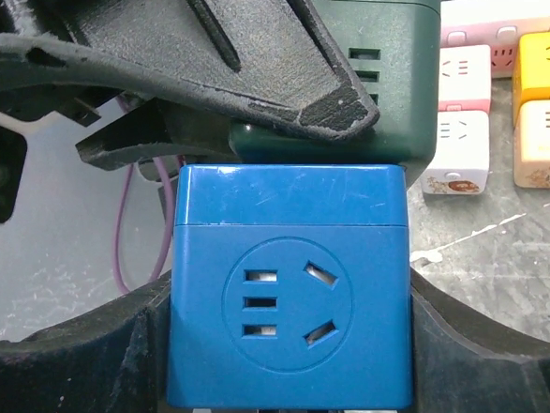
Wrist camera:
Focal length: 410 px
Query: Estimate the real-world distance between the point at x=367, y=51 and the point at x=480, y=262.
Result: Around 30.6 cm.
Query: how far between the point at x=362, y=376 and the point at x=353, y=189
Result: That's roughly 4.3 cm.
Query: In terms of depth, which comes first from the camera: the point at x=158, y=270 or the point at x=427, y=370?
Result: The point at x=427, y=370 is closer.
